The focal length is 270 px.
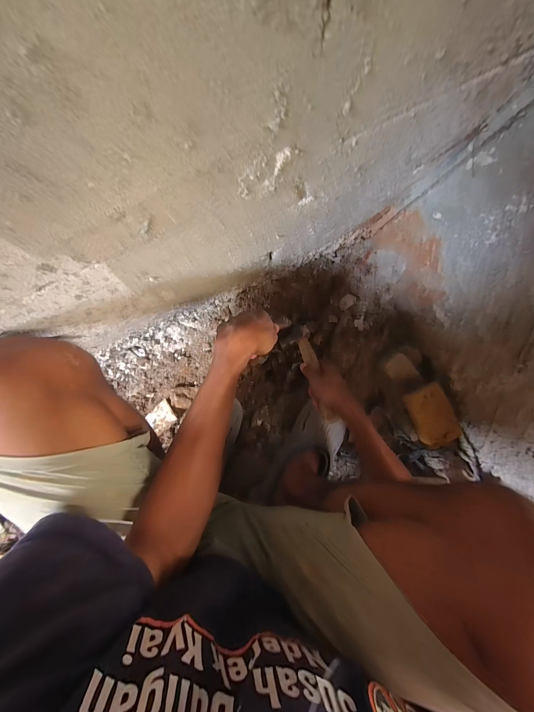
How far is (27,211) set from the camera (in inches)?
5.16

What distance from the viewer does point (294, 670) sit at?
0.184m

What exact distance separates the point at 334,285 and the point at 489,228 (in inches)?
13.18

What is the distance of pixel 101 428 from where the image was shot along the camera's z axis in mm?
266

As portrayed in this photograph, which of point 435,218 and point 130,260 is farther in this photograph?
point 435,218

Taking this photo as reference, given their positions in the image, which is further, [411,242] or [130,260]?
[411,242]

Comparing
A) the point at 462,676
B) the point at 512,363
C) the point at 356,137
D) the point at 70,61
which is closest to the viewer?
the point at 70,61

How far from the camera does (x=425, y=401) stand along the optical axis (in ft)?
1.876

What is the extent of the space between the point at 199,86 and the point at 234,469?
2.106 feet

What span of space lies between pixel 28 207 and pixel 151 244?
93 mm

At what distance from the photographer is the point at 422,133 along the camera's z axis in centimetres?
25.4

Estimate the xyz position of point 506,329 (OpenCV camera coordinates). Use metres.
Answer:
(0.371, -0.040, 0.413)

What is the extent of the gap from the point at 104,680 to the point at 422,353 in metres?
0.706

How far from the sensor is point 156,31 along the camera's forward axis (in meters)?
0.087

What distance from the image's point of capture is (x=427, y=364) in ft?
2.116

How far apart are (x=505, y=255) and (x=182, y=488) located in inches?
20.14

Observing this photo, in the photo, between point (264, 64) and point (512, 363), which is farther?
point (512, 363)

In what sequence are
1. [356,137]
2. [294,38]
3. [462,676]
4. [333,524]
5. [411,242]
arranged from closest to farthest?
[294,38]
[462,676]
[356,137]
[333,524]
[411,242]

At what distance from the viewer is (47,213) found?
0.454 ft

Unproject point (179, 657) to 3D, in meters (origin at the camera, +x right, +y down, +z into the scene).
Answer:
(-0.058, 0.202, 0.179)

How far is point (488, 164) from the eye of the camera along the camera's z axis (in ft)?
1.123

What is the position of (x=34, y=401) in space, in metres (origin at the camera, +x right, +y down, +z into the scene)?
(-0.184, 0.037, 0.212)

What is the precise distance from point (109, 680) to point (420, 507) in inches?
9.70
